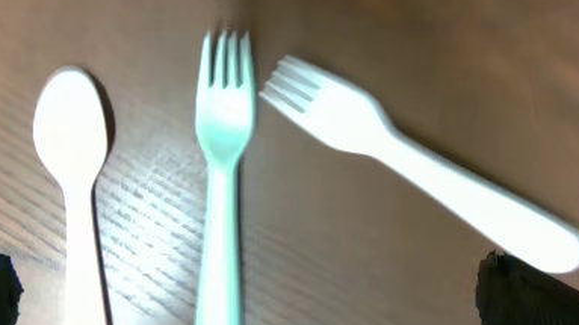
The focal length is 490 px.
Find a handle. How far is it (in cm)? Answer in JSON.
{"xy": [219, 286], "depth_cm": 23.1}
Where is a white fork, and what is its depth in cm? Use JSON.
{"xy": [318, 99], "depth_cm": 21.8}
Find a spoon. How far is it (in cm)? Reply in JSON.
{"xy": [68, 114], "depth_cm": 22.5}
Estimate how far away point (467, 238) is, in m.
0.226
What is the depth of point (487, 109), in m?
0.217
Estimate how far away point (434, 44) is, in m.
0.215
